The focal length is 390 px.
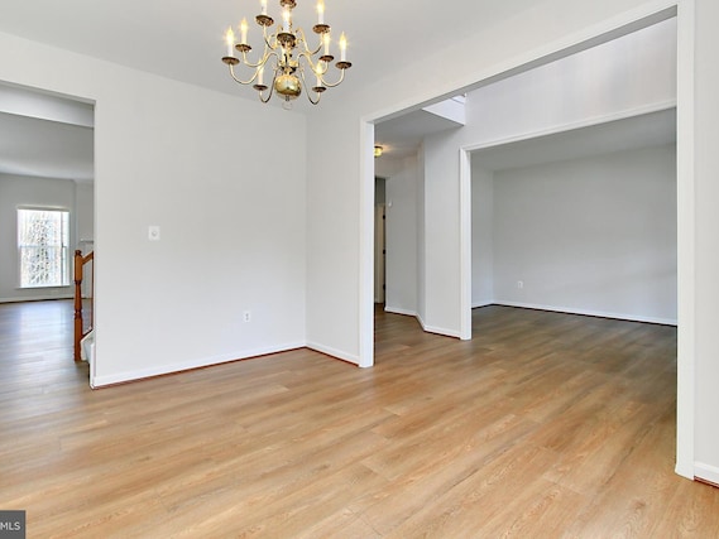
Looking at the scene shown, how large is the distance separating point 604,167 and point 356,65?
5177mm

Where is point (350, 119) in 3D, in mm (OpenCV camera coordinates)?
(-92, -1446, 3773)

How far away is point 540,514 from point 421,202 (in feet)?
14.8

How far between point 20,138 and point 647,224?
30.5 ft

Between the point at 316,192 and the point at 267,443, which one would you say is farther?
the point at 316,192

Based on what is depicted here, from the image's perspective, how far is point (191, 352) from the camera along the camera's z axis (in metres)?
3.55

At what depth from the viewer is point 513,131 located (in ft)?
14.8

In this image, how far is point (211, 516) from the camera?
1.58 meters

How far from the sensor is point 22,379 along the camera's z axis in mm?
3179

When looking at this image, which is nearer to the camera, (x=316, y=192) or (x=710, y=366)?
(x=710, y=366)

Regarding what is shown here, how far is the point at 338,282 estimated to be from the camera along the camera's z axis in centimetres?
396

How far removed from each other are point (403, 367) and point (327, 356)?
806 millimetres

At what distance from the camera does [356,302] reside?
3.74 meters

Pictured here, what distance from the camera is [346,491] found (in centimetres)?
177

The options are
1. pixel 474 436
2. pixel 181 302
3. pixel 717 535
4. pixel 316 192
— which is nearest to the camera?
pixel 717 535

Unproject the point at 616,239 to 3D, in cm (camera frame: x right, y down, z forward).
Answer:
(408, -48, 646)

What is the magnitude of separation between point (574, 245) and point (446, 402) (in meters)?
5.27

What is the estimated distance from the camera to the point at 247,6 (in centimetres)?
235

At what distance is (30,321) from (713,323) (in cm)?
783

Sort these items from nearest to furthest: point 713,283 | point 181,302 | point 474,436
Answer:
point 713,283 < point 474,436 < point 181,302

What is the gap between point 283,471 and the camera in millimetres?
1923

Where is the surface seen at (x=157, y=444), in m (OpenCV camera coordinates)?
(-1.14, 0.99, 2.16)

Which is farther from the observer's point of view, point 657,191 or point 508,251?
point 508,251
